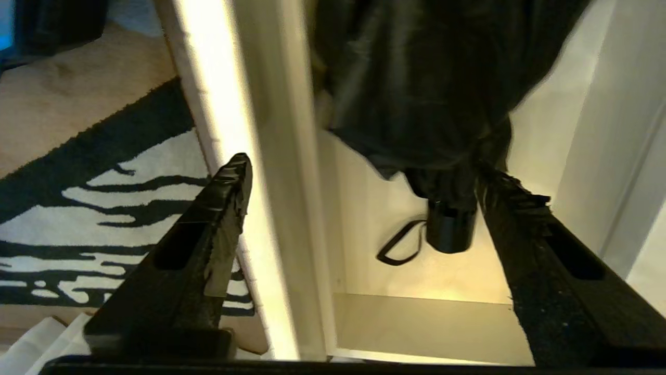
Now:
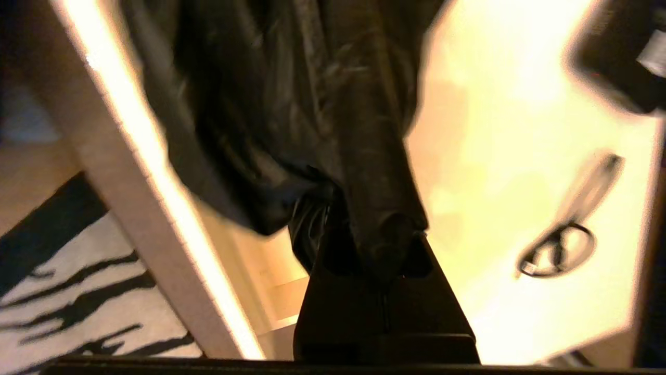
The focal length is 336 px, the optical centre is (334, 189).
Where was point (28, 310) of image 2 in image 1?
[109, 198]
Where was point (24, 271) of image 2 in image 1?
[111, 162]
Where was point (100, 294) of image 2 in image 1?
[169, 205]
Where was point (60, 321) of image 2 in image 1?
[132, 218]
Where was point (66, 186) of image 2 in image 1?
[161, 89]
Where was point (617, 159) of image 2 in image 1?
out of view
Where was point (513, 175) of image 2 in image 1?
out of view
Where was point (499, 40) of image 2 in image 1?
out of view
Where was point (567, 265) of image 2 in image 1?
out of view
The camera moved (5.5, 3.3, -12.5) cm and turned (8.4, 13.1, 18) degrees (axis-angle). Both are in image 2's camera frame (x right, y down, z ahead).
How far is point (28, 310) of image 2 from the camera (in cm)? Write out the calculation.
In image 1: (109, 198)
Lens distortion: small
Corrected for the turn = (109, 198) rotated by (-8.4, -13.1, -18) degrees = (-8, 356)
Disparity in y = 356 - 310 = 46 px
Pixels from centre = 356 - 189 = 167 px
Depth = (focal length * move down - pixels from centre * move ahead) / disparity = (336 * 3.3 - 167 * (-12.5)) / 46 = (1108.8 - (-2087.5)) / 46 = 3196.3 / 46 = 69.5 cm
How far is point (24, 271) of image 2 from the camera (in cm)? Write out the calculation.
In image 1: (111, 162)
Lens distortion: small
Corrected for the turn = (111, 162) rotated by (-8.4, -13.1, -18) degrees = (-14, 311)
Disparity in y = 311 - 271 = 40 px
Pixels from centre = 311 - 189 = 122 px
Depth = (focal length * move down - pixels from centre * move ahead) / disparity = (336 * 3.3 - 122 * (-12.5)) / 40 = (1108.8 - (-1525)) / 40 = 2633.8 / 40 = 65.8 cm
